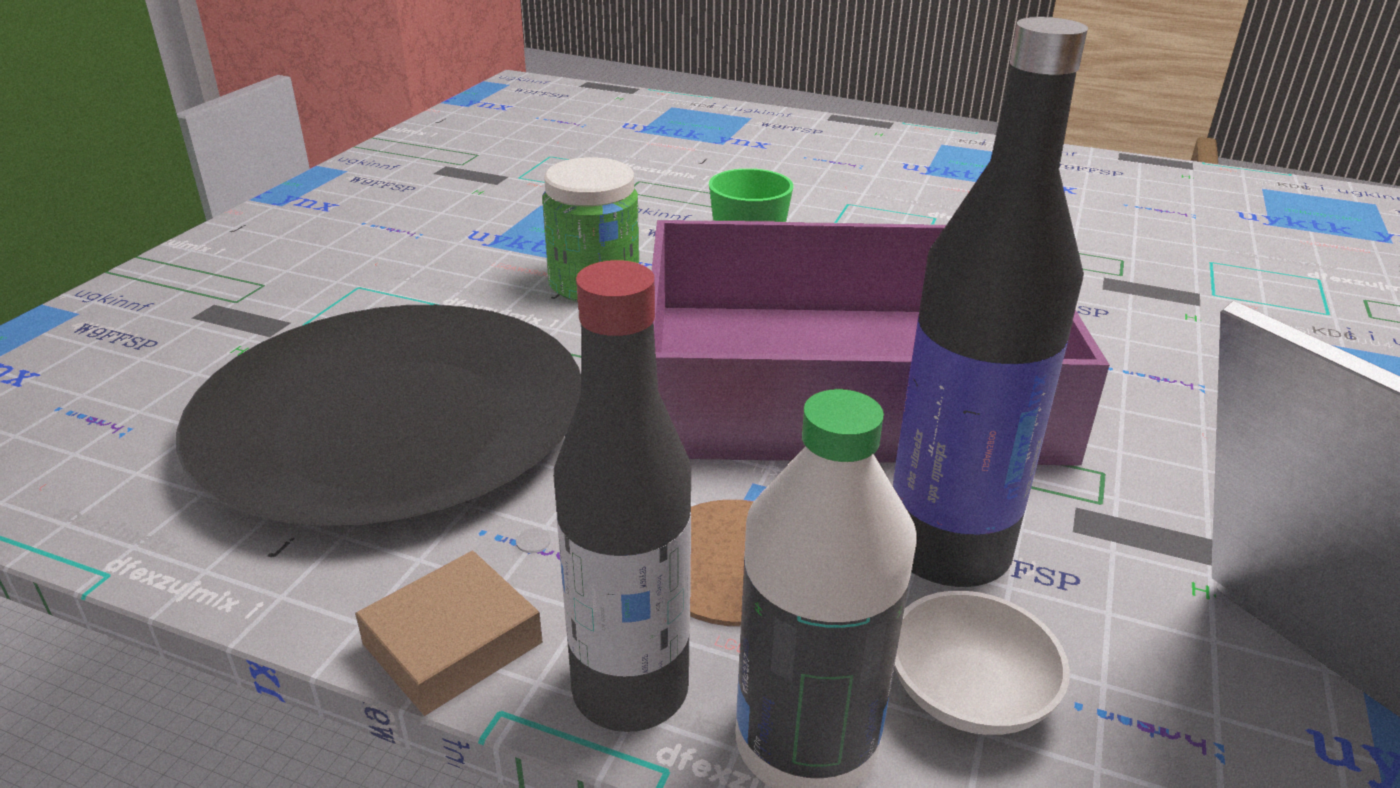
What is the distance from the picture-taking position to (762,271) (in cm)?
82.1

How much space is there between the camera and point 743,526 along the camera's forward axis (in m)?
0.610

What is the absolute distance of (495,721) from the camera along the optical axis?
0.494 metres

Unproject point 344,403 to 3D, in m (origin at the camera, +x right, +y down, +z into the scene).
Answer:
(-0.252, 0.007, 0.714)

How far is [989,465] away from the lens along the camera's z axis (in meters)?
0.527

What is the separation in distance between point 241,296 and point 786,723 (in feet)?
2.091

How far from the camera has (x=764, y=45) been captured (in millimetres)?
3644

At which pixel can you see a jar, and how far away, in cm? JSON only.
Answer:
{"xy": [588, 218], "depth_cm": 80.3}

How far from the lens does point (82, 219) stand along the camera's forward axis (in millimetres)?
1663

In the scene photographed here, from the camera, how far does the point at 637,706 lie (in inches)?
18.90

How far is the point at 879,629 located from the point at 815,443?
0.087 m

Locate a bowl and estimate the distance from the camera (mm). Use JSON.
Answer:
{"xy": [980, 662], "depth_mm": 524}

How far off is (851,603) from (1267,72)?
126.93 inches

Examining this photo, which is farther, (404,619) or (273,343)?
(273,343)

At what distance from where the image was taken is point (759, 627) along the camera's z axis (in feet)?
1.378

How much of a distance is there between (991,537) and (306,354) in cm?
50.6

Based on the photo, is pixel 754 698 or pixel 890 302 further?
pixel 890 302

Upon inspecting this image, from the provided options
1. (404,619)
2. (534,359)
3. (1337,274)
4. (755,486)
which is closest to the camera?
(404,619)

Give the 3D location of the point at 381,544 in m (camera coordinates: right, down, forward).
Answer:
(-0.189, 0.090, 0.599)
